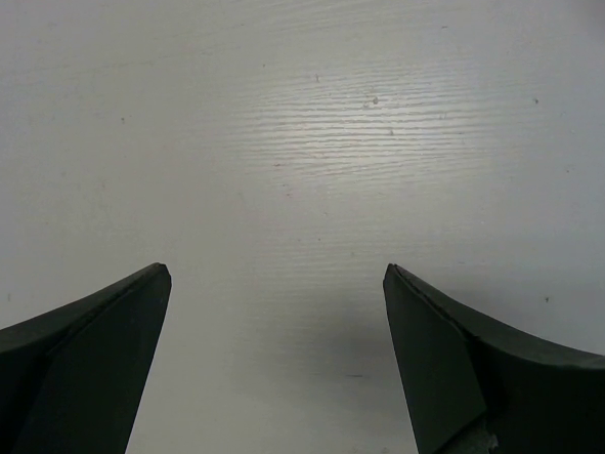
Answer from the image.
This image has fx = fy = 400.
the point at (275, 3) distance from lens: 26.4 cm
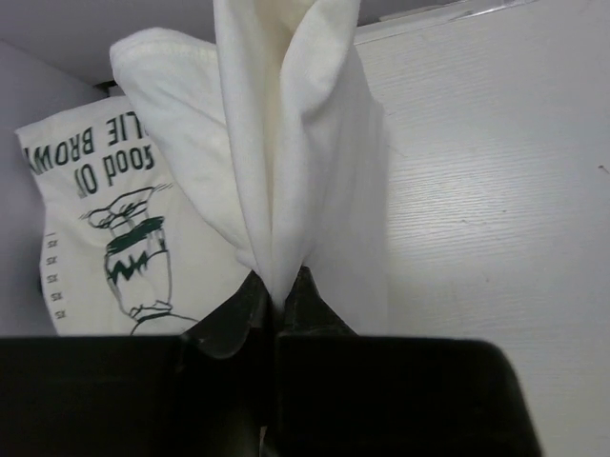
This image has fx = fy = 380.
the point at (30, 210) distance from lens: 39.5 cm
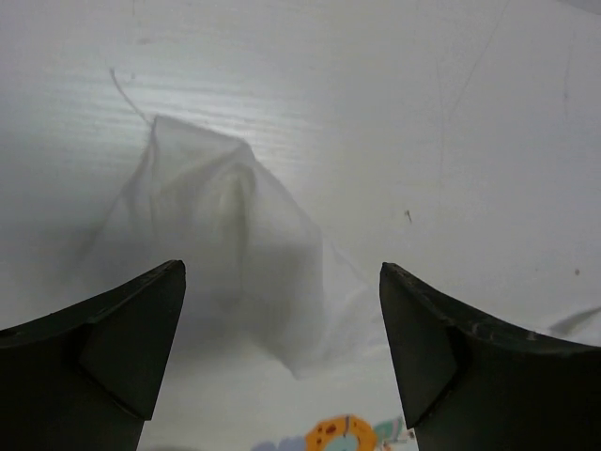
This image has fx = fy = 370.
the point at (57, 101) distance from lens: 18.0 cm
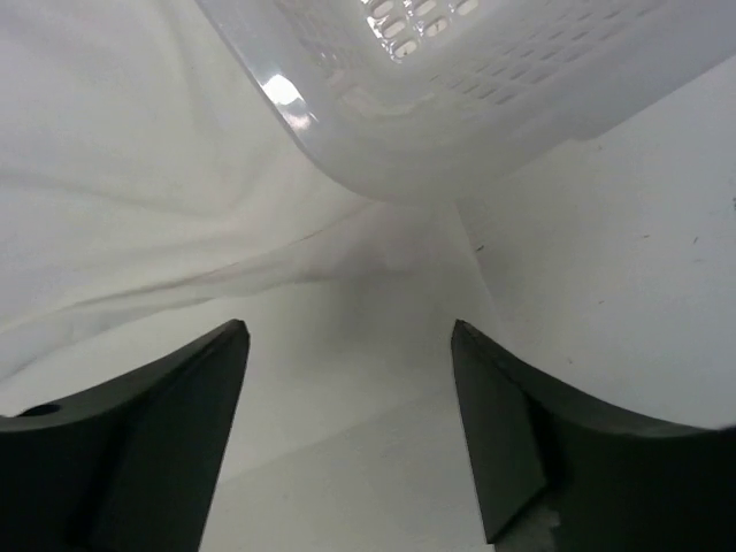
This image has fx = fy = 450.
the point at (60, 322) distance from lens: 23.3 cm
